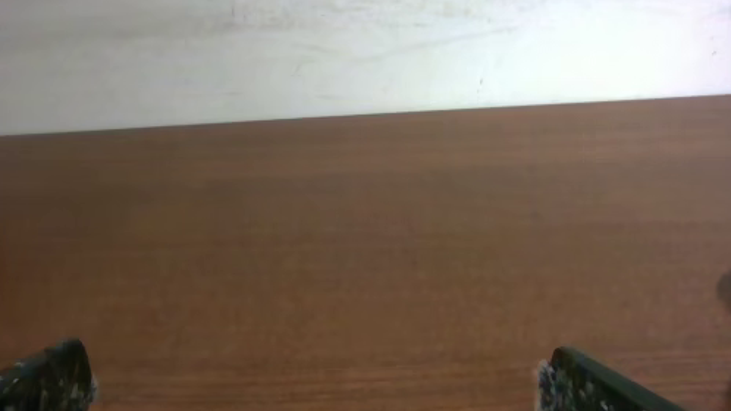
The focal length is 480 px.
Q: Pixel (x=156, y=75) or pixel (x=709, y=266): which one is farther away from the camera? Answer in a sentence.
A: Pixel (x=156, y=75) is further away.
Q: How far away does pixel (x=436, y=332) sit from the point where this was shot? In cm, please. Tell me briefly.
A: 31.1 centimetres or so.
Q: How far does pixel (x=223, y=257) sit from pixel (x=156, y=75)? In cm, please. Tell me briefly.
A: Around 32.5 centimetres.
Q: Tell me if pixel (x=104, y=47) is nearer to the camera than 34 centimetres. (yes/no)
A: No.
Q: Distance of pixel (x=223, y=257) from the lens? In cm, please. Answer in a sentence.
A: It's about 38.0 centimetres away.
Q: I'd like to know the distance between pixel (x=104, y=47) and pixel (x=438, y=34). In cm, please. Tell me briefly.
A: Approximately 40.6 centimetres.
